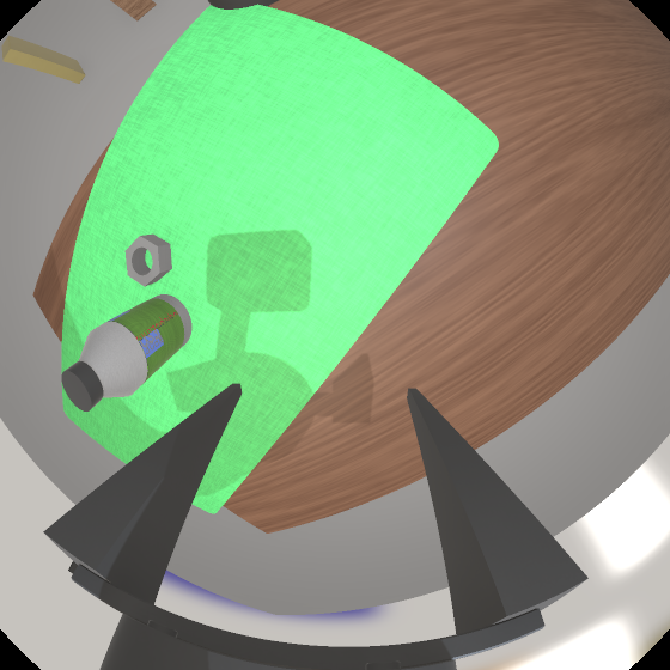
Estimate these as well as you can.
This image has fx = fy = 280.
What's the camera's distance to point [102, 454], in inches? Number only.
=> 59.1
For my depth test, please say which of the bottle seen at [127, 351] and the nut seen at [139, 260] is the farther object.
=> nut
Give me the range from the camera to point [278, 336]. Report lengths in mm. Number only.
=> 236
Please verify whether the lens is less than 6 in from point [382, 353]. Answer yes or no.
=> No
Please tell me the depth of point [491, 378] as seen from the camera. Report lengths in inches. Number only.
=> 10.0
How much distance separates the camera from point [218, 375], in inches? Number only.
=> 9.9
